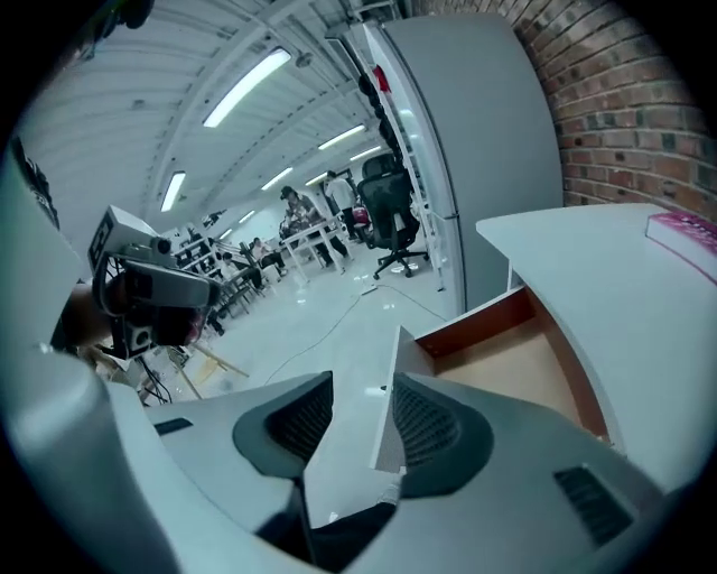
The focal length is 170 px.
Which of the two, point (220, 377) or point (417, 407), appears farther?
point (220, 377)

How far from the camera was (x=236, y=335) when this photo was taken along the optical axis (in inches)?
79.21

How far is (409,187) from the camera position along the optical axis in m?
1.472

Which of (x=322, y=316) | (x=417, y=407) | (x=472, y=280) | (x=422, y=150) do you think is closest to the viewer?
(x=417, y=407)

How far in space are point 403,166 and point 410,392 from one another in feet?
5.751

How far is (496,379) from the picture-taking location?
28.3 centimetres

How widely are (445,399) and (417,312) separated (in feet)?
4.202

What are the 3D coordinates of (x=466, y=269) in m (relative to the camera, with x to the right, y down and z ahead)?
(0.473, -0.090, 0.685)

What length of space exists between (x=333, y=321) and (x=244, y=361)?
40.00 inches

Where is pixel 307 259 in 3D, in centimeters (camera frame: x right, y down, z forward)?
(-133.5, -75.9, 410.3)

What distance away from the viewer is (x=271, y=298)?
8.979 feet

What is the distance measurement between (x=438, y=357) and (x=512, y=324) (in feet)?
0.707

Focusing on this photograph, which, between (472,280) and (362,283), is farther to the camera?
(362,283)

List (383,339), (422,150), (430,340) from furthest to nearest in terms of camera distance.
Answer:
(383,339), (422,150), (430,340)

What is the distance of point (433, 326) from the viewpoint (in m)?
1.101

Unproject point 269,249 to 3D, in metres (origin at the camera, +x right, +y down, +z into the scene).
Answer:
(-2.287, -1.011, 3.885)

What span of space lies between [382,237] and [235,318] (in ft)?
9.207

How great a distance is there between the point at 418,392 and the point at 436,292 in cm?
144.1

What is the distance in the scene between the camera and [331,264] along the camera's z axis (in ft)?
10.346

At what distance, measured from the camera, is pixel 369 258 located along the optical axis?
272.9cm

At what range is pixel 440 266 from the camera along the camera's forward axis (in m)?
1.256

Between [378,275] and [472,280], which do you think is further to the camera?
[378,275]

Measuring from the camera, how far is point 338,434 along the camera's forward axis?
72.6 centimetres
